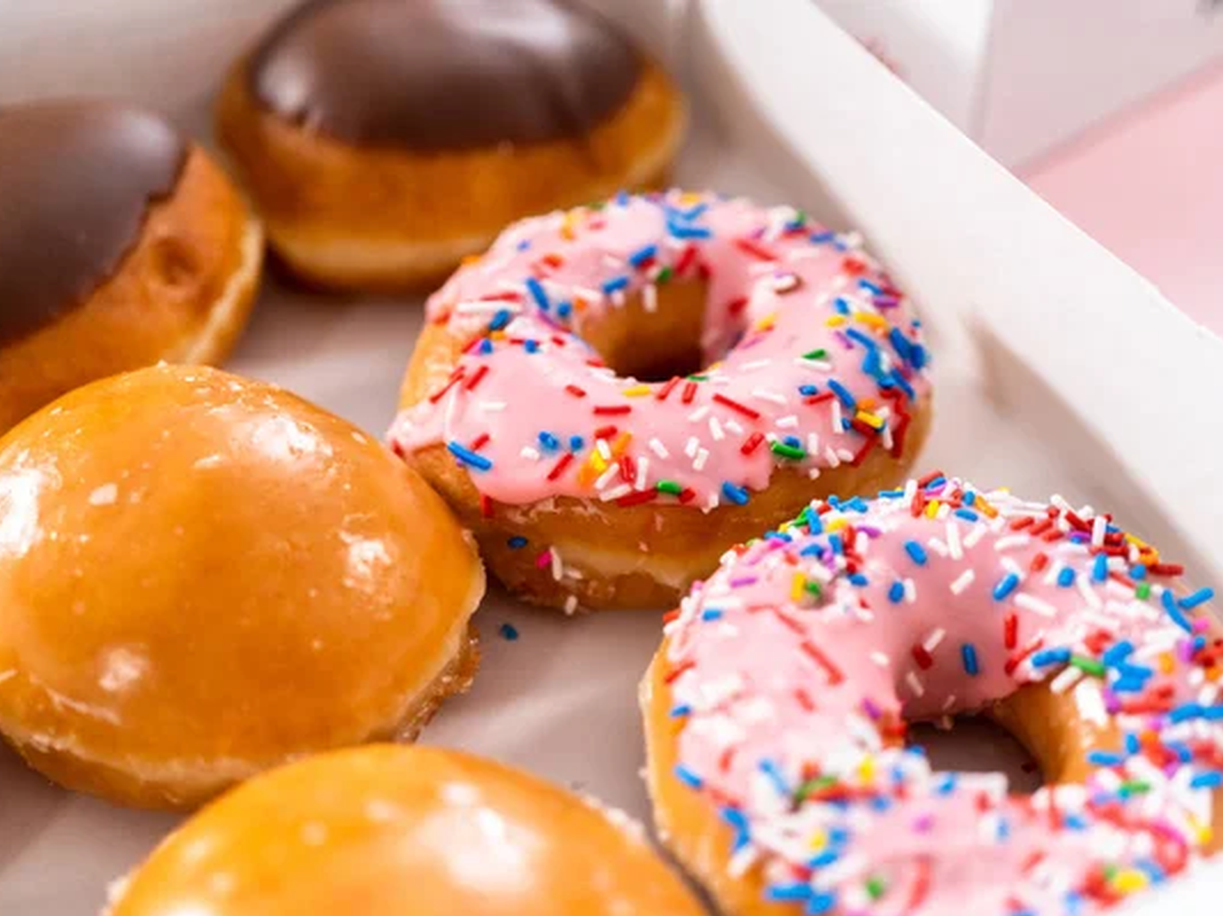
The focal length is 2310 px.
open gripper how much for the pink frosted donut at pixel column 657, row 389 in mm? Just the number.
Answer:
90
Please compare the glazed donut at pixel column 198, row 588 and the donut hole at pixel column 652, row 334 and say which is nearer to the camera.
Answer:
glazed donut
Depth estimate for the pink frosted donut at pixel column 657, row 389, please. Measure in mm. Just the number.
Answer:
388
